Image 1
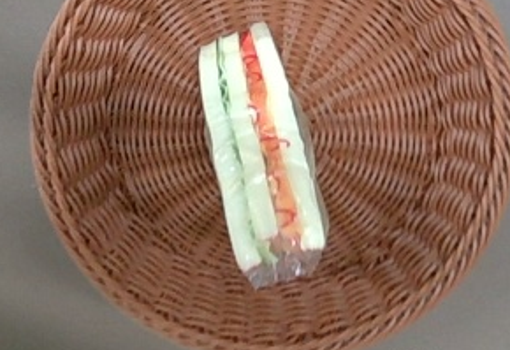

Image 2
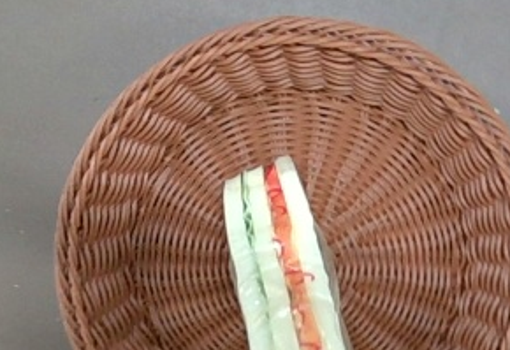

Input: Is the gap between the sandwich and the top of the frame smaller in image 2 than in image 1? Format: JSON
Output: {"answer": "no"}
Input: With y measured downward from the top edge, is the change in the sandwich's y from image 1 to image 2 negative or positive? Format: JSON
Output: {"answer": "positive"}
